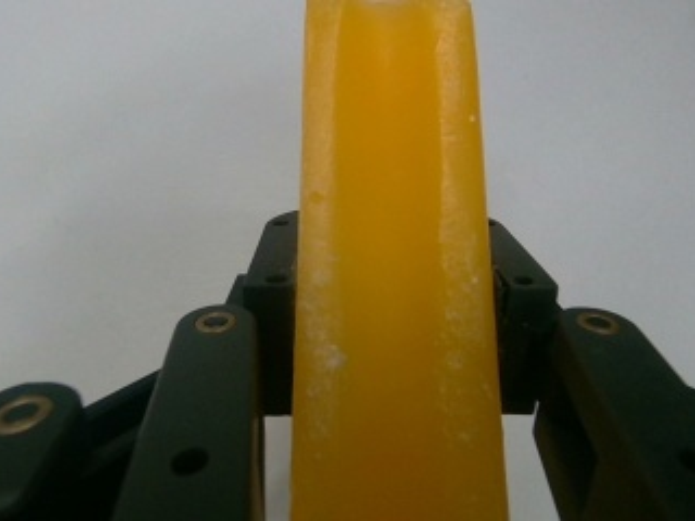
Question: Could you tell me how far apart the point at (111, 94) and the point at (127, 157) really are? Roughly is fine. Reply in plain English.
Answer: I get 3 cm.

Question: From where this photo was taken, how far away is the point at (659, 157)? Roughly is fine. Reply in plain English.
Answer: It's 21 cm away.

Question: Report the point-to-point distance between the point at (250, 72) and the point at (153, 480). Roughly is fine. Reply in plain English.
Answer: The distance is about 19 cm.

Question: For this photo, is the point at (111, 94) or the point at (114, 333) closer to the camera? Reply in plain English.
Answer: Going with the point at (114, 333).

Question: checking depth order, the point at (559, 31) or the point at (127, 157) nearer the camera? Reply in plain English.
Answer: The point at (127, 157) sits closer.

